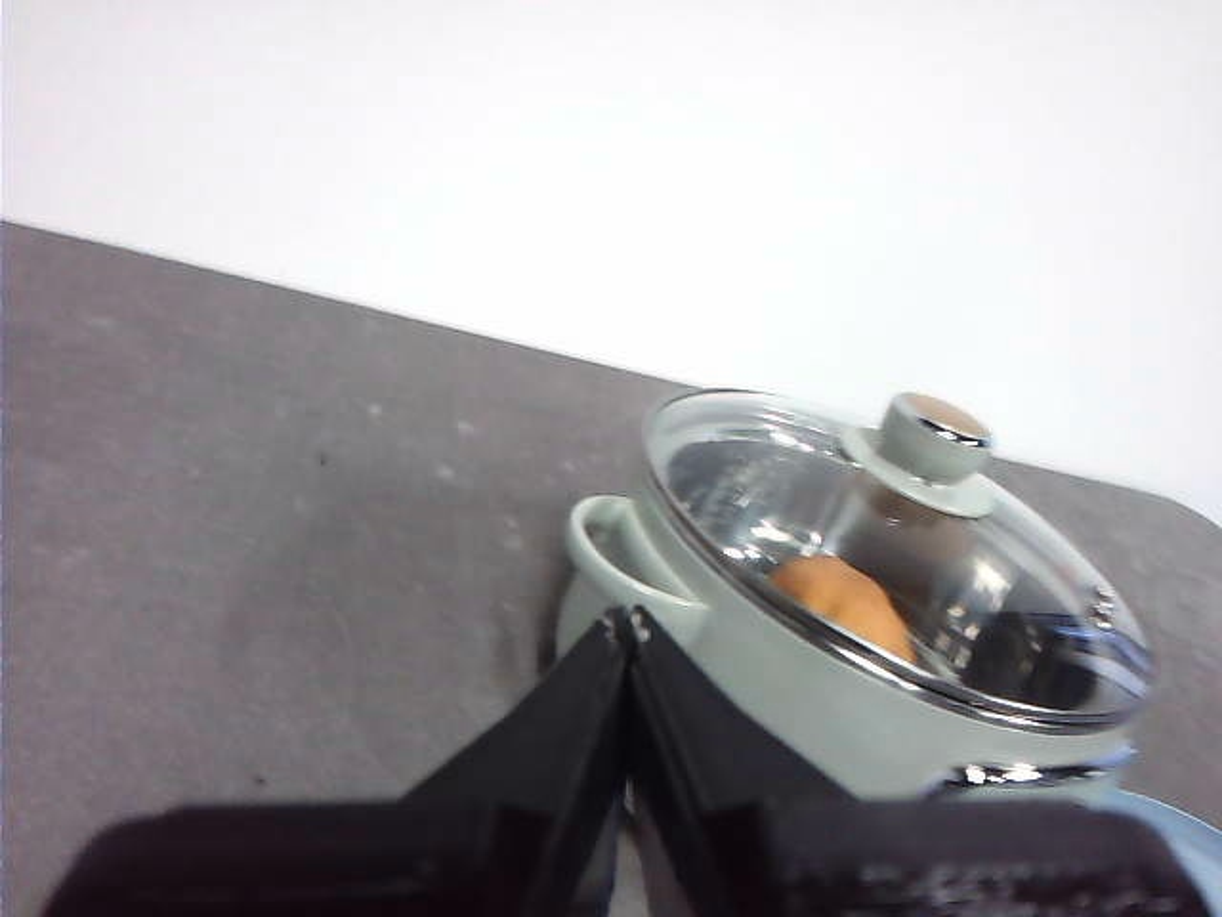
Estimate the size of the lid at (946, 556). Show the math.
Real size ~ 23.8 cm
Edges: (657, 411), (1150, 658)
Apparent size = sqrt((1150 - 657)**2 + (658 - 411)**2) = 551 px
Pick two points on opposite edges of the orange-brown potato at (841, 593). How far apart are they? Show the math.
Real size ~ 6.1 cm
Edges: (786, 563), (905, 628)
Apparent size = sqrt((905 - 786)**2 + (628 - 563)**2) = 136 px
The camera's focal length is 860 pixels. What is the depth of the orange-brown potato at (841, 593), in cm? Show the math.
Distance from the camera = focal length * real size / apparent size = 860 * 6.1 / 136 = 38.6 cm
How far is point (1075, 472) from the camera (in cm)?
103.0
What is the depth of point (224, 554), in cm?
43.8
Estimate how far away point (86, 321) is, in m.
0.599
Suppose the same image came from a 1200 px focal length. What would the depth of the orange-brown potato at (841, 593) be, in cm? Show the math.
Distance from the camera = focal length * real size / apparent size = 1200 * 6.1 / 136 = 53.8 cm
